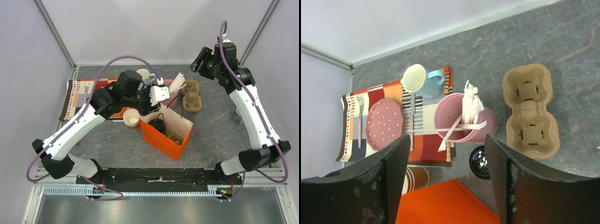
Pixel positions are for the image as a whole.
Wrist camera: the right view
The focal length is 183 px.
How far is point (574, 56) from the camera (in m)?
0.43
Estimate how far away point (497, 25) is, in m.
0.55
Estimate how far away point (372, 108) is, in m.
0.71
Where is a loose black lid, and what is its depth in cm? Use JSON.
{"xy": [478, 162], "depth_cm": 48.1}
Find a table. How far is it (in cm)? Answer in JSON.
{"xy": [457, 169], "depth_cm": 52.5}
